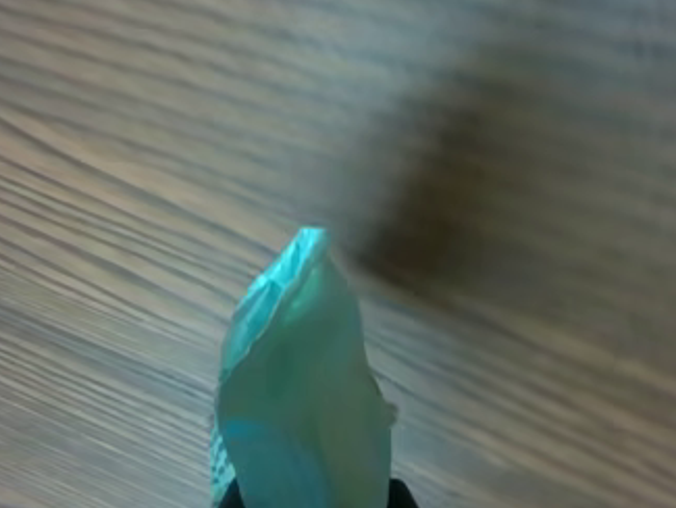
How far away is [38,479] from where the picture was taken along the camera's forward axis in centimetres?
27.6

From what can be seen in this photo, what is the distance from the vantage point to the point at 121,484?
267 mm

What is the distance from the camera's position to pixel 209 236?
0.219 m

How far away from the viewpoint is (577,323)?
0.667ft

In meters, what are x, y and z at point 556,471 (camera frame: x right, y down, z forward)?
(0.073, 0.073, 0.223)

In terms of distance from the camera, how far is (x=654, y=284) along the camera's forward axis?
0.636 ft

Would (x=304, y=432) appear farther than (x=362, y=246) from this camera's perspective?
No

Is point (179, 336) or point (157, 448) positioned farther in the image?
point (157, 448)

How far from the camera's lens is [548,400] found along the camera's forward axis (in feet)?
0.705

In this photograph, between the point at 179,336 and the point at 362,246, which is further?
the point at 179,336

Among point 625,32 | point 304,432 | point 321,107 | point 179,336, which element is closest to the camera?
point 304,432

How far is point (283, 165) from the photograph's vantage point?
0.671 ft

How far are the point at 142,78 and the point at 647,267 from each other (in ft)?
0.520

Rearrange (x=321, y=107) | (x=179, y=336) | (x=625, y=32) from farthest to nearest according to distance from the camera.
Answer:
1. (x=179, y=336)
2. (x=321, y=107)
3. (x=625, y=32)

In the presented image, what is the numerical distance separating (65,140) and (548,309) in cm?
16.1

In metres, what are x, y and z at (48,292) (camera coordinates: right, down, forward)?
(-0.103, 0.014, 0.240)

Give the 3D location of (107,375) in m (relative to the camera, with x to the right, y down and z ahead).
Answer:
(-0.085, 0.045, 0.248)

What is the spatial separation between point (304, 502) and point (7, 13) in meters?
0.193

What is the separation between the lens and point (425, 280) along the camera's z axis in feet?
0.684

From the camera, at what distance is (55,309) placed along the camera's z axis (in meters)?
0.242

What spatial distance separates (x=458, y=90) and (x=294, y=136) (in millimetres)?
49

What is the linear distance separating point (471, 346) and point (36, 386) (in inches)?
6.51
